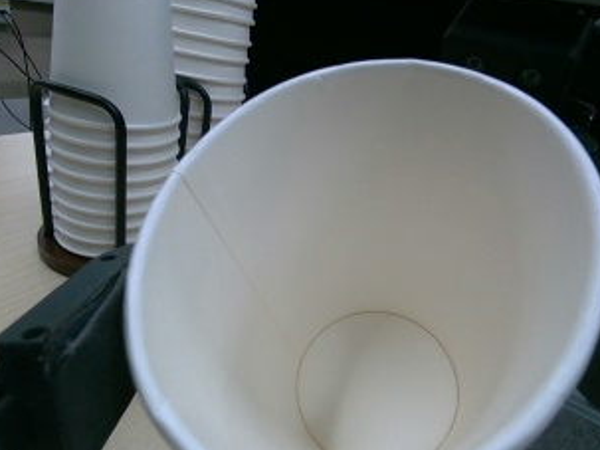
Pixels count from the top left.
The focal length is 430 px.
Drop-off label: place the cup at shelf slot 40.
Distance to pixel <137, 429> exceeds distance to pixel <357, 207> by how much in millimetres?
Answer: 115mm
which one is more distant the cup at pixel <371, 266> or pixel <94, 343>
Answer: the cup at pixel <371, 266>
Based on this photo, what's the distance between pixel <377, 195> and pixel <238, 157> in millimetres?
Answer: 32mm
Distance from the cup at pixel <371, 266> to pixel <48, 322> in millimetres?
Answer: 76mm
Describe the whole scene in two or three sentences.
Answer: A white paper cup fills much of the foreground, with its open top facing the camera so that its inside and round bottom can be seen. Behind it on the left, stacks of white cups stand in a black wire holder on a light wooden surface. Dark gripper parts show at the lower left, and the background at the upper right is dark.
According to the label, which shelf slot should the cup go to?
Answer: The cup should go to shelf slot 40.
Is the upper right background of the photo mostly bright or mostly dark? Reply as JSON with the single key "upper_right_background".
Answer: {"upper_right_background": "dark"}
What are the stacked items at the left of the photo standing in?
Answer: The stacked paper cups are standing in a black wire holder.
